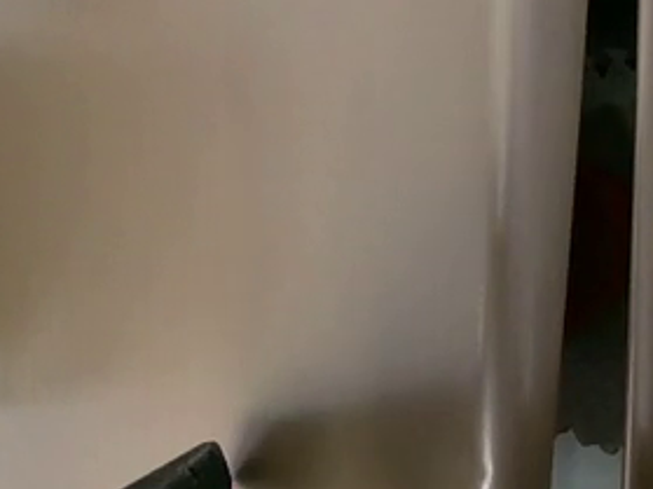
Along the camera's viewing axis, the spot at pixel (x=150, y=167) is 16.4 centimetres out.
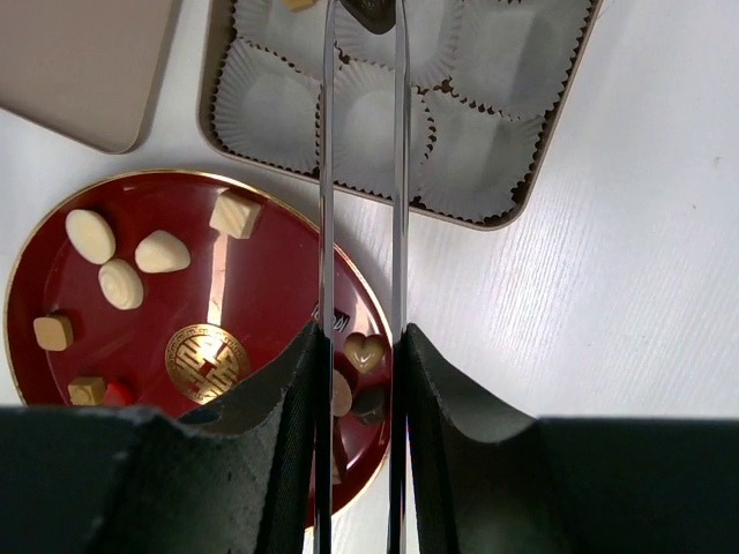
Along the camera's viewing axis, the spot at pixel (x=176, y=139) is 30.2 centimetres out.
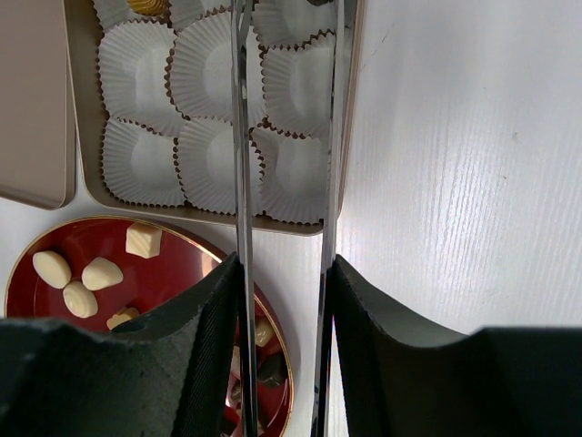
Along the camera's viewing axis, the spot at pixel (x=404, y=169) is 26.0 centimetres out.
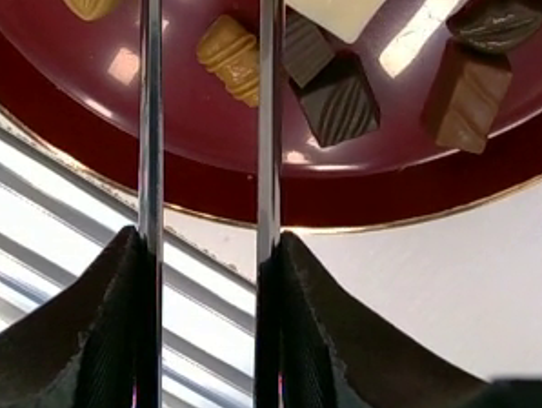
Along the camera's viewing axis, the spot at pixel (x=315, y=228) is 26.7 centimetres out.
